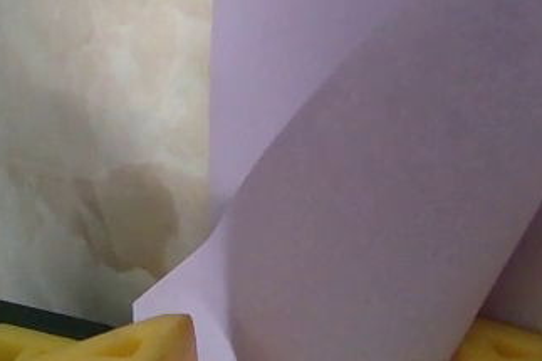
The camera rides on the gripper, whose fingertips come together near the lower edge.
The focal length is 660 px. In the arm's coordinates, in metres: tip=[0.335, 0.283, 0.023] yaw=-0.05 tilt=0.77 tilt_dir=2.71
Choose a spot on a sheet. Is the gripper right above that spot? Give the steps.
Sheet: at (286, 42)
Where the gripper would land: (321, 349)
Gap right in the image ≈ -0.017 m
Gap up in the image ≈ 0.041 m
Image right, in the arm's axes = (cos(yaw), sin(yaw)) = (cos(-0.05), sin(-0.05)) = (0.999, -0.050)
Image up, in the arm's axes = (-sin(yaw), cos(yaw)) = (0.050, 0.999)
Move = gap right · image right + gap up · image up = -0.017 · (0.999, -0.050) + 0.041 · (0.050, 0.999) = (-0.015, 0.042) m
Goal = tip + move = (0.335, 0.283) + (-0.015, 0.042) = (0.320, 0.325) m
Distance to move = √((-0.015)² + 0.042²) = 0.045 m
Lined up (within 0.02 m)? 0.045 ≥ 0.02, so no
